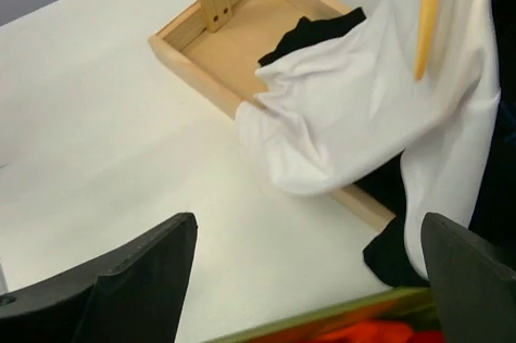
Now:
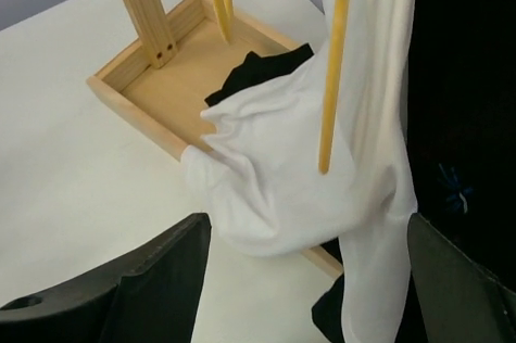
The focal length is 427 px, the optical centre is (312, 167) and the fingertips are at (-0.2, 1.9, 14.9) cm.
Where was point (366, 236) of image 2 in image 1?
[435, 150]
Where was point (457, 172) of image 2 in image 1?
out of view
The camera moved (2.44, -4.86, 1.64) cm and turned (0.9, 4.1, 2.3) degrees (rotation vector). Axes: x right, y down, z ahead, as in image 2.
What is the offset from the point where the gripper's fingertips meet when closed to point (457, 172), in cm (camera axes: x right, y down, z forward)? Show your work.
Same point in image 1: out of view, so can't triangulate
Estimated depth ≈ 30.7 cm
Right of the camera = (x - centre x) × depth / focal length = (457 - 312) × 30.7 / 427 = 10.4 cm
Down from the camera = (y - centre y) × depth / focal length = (172 - 167) × 30.7 / 427 = 0.4 cm
From the fingertips = (right, down, depth) - fingertips = (10.4, 0.4, 30.7) - (-0.2, 1.9, 14.9) = (10.6, -1.5, 15.8) cm
Would the fingertips close on that exact spot? no
